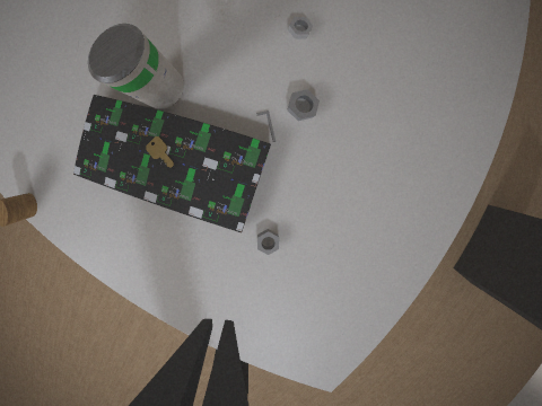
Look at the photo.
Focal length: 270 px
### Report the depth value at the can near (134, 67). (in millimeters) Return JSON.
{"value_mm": 164}

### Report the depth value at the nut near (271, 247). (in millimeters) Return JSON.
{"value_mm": 321}

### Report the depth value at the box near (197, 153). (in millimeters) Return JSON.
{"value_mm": 281}

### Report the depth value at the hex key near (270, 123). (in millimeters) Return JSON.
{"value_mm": 301}

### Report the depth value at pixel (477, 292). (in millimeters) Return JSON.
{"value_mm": 1343}

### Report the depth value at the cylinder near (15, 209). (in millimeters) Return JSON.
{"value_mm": 249}

